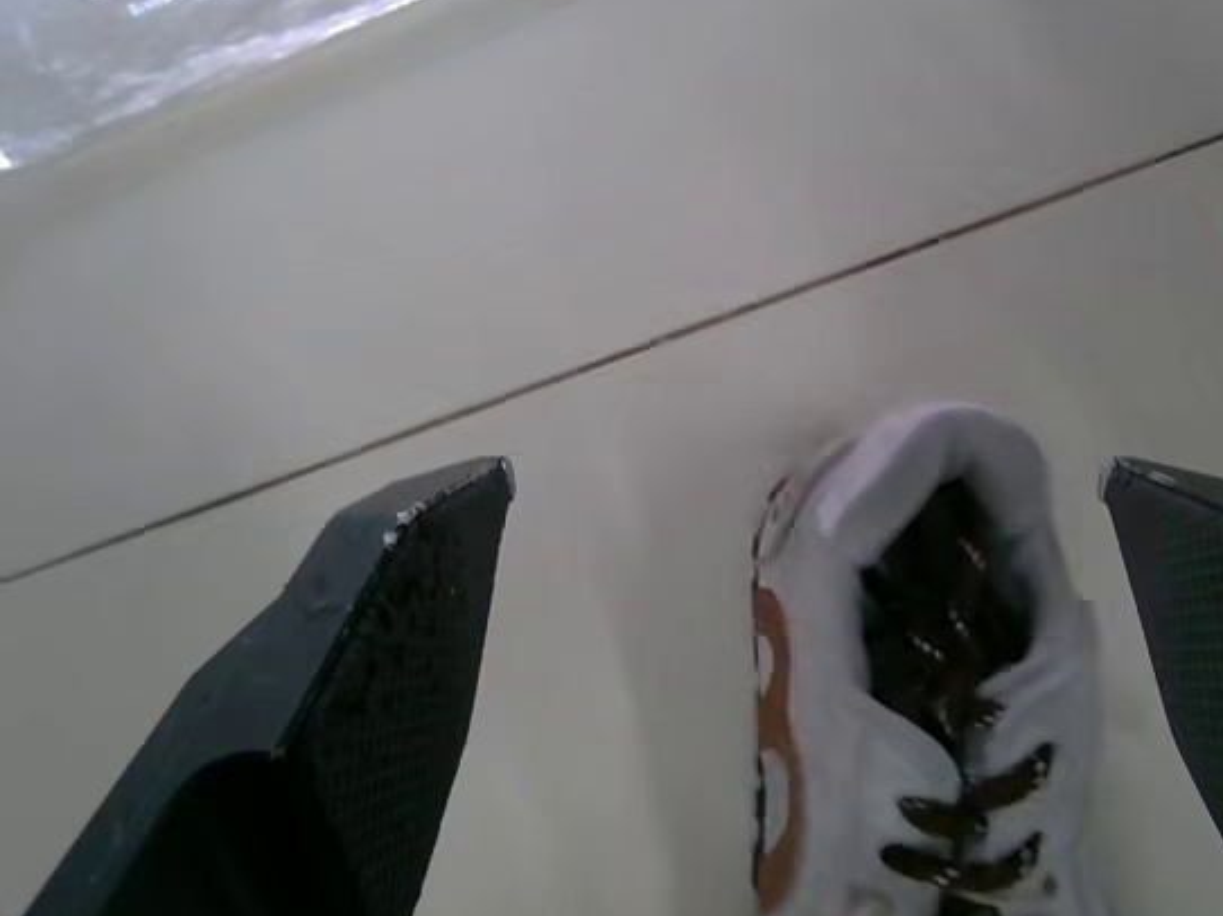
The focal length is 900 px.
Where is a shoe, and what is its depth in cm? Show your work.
Location: (926, 628)
Endpoints: (759, 682), (1095, 682)
Span in pixels = 1095 - 759 = 336 px
Real span ≈ 5.9 cm
Distance from the camera = focal length × real span / span in pixels = 900 × 5.9 / 336 = 15.8 cm
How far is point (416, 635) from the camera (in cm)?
7.4
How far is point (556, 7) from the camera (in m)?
0.226
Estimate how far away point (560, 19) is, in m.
0.226
